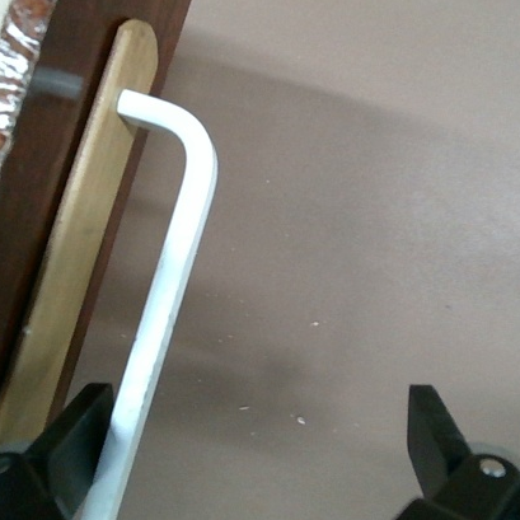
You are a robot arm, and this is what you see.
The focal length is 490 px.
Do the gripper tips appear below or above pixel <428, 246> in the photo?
Below.
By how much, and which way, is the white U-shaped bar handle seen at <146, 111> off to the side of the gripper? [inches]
Left: 1.1 inches.
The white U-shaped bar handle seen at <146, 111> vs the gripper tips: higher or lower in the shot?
Higher.
